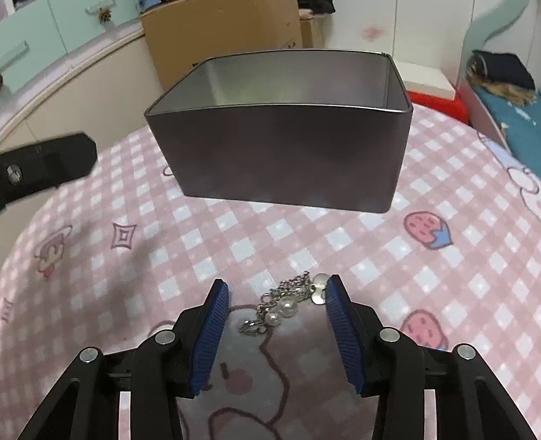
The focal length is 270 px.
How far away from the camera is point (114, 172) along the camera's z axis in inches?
8.82

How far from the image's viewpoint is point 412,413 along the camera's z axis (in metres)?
0.04

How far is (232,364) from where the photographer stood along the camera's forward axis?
0.364 ft

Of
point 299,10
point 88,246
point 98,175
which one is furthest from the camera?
point 299,10

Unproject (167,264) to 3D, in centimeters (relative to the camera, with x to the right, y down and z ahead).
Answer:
(-6.2, 2.7, 15.1)

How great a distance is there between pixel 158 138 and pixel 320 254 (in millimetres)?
116

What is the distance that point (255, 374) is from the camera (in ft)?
0.35

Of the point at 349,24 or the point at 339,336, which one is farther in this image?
the point at 349,24

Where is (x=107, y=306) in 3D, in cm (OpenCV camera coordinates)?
(-10.2, 5.3, 13.7)

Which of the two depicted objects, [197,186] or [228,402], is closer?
[228,402]

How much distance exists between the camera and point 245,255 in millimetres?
148

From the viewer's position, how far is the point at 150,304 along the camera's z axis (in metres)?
0.14

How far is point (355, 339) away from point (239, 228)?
0.10m

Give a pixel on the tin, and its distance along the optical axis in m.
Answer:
(284, 156), 0.135 m

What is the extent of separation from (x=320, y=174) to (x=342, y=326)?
0.263 feet

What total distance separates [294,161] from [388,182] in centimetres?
5.1

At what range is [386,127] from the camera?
106 millimetres

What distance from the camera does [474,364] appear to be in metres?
0.05
